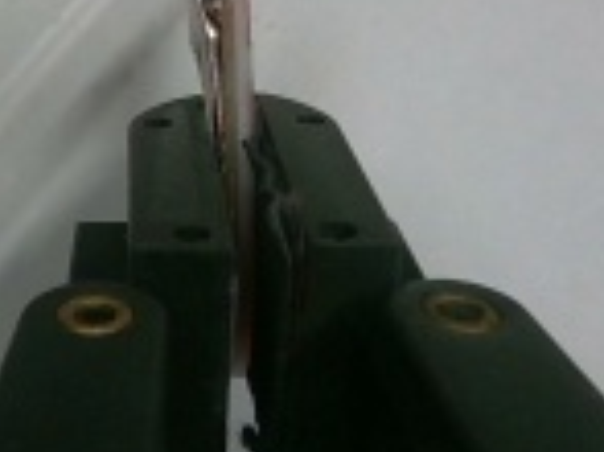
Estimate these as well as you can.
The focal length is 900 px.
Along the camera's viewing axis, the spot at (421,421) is 7 centimeters out.
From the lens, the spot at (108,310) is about 7 centimeters away.
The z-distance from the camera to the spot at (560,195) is 14 centimeters.
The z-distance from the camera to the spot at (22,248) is 12 centimeters.
